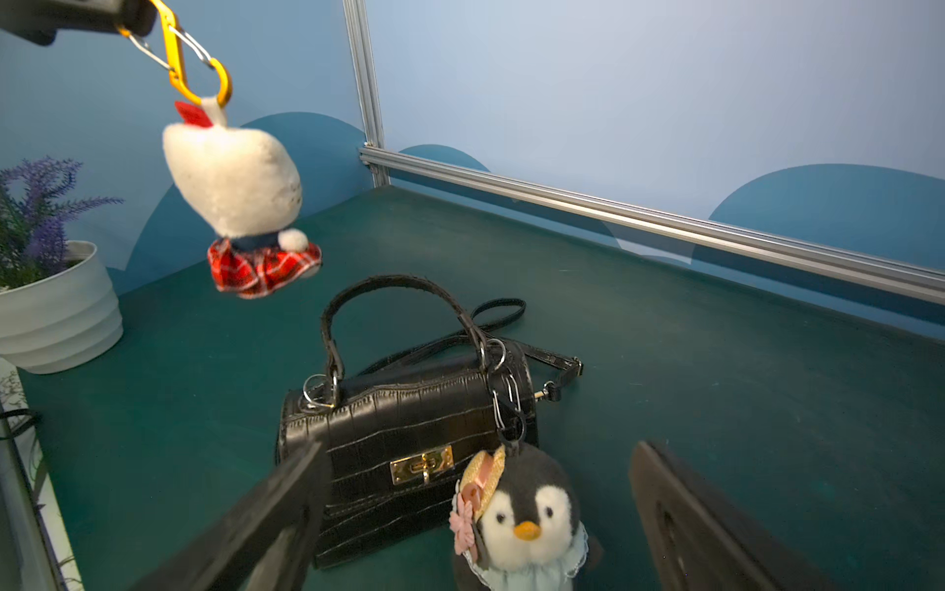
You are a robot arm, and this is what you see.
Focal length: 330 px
How far is it, along the gripper's heading, from the fingertips to the bag at pixel (405, 421), in cm? A rough figure will do. Just the number. Answer: 10
How far off are the gripper fingertips from the top handle at pixel (332, 364), in cm? A rough figure will do. Just the number. Answer: 16
Operator question: is the bag at pixel (405, 421) on the right of the gripper? Return a boolean. Answer: false
